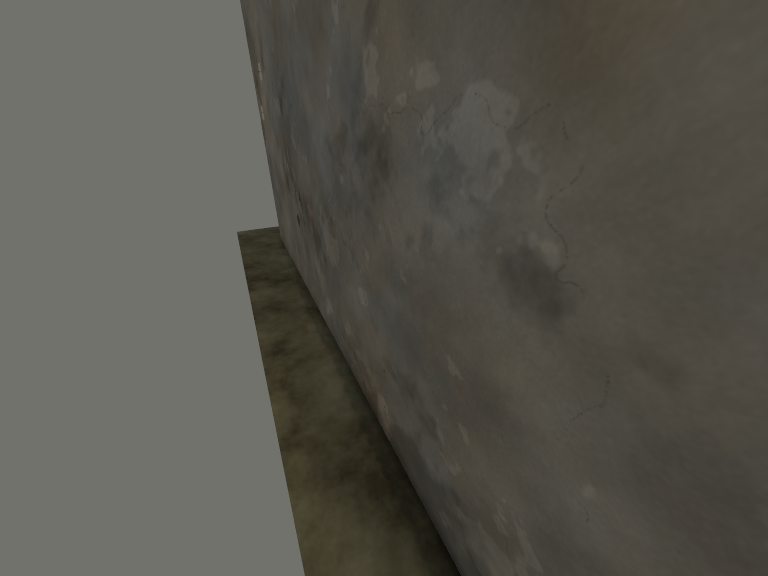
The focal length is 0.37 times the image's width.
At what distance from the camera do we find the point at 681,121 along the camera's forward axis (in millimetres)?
206

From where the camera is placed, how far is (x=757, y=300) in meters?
0.193

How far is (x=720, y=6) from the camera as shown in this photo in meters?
0.181

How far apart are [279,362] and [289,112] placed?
1036 millimetres

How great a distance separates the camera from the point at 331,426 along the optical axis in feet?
3.362

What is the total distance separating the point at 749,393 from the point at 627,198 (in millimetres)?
156

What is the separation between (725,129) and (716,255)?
0.258ft

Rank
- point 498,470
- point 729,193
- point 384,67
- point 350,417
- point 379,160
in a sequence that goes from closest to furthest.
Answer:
point 729,193 → point 498,470 → point 384,67 → point 379,160 → point 350,417

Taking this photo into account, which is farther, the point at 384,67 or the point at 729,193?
the point at 384,67

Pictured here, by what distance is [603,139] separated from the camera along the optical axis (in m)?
0.251

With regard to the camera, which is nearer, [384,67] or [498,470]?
[498,470]

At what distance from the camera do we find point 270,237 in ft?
8.349

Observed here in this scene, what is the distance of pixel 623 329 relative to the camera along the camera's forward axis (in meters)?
0.268

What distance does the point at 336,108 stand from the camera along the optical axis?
0.775 meters

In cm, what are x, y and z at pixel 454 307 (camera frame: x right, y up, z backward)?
(11.4, -3.1, -49.4)

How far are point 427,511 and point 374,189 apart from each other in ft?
2.706

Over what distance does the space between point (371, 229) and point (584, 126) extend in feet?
1.695

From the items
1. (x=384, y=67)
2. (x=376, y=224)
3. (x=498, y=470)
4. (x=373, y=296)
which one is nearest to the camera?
(x=498, y=470)

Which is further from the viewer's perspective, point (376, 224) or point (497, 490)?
point (376, 224)

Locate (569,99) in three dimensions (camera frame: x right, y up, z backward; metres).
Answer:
(0.162, 0.165, -0.268)

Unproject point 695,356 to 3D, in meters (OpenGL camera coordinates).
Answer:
(0.230, -0.051, -0.227)

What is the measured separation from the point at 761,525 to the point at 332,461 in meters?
0.897

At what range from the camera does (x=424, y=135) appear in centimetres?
46.8
